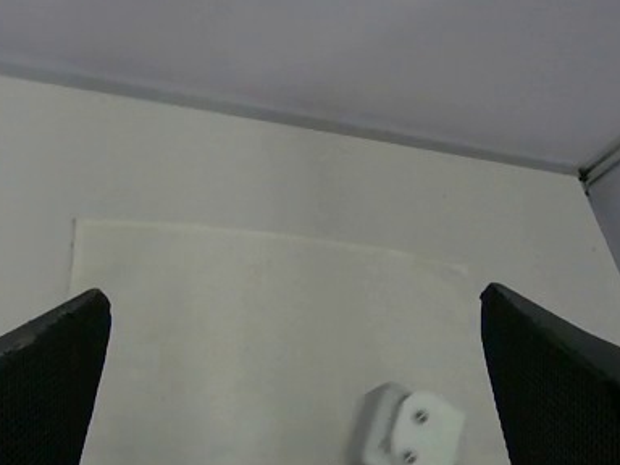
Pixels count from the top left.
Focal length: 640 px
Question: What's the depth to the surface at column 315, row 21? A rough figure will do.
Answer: 725 mm from the camera.

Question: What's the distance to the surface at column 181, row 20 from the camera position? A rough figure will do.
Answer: About 694 mm.

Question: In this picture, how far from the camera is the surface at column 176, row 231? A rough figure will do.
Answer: I'd say 677 mm.

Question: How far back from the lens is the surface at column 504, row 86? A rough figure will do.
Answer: That's 872 mm.

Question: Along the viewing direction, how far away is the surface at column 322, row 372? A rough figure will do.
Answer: I'd estimate 661 mm.

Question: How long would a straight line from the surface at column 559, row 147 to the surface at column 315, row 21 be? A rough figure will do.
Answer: My estimate is 507 mm.

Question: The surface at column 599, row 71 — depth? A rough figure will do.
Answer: Roughly 874 mm from the viewpoint.

